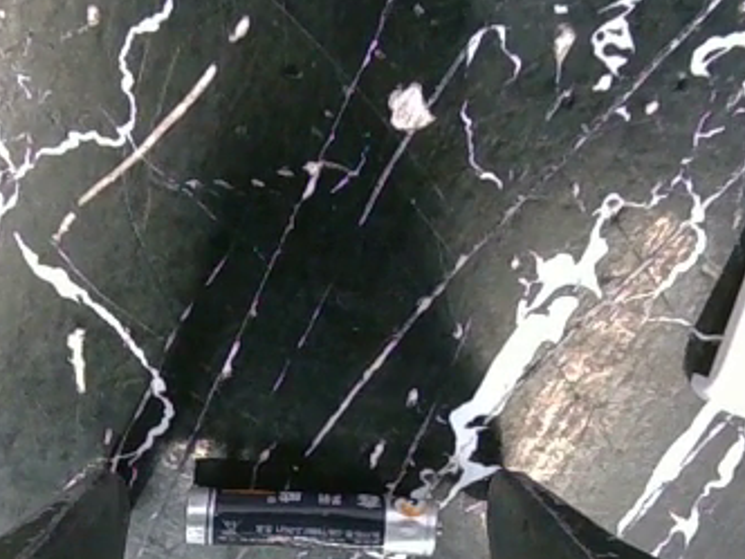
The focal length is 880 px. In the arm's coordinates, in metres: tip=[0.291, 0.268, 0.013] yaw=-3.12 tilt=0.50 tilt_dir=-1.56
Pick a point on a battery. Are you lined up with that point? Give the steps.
Battery: at (225, 517)
Where the gripper would land: (310, 496)
Offset right in the image: about -0.014 m
Offset up in the image: about -0.001 m
Image right, in the arm's axes = (cos(yaw), sin(yaw)) = (cos(-3.12), sin(-3.12)) = (-1.000, -0.022)
Image up, in the arm's axes = (-sin(yaw), cos(yaw)) = (0.022, -1.000)
Move = offset right * image right + offset up * image up = -0.014 * (-1.000, -0.022) + (-0.001) * (0.022, -1.000) = (0.014, 0.001) m
Goal = tip + move = (0.291, 0.268) + (0.014, 0.001) = (0.305, 0.269) m
Length of the move = sqrt(0.014^2 + 0.001^2) = 0.014 m
Lined up (within 0.02 m)? 0.014 < 0.02, so yes
